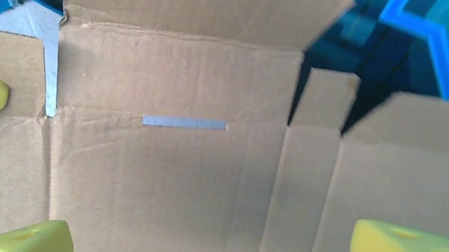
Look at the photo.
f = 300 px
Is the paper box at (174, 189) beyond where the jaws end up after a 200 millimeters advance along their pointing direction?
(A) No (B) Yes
(A)
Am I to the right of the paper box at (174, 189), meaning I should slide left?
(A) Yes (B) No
(A)
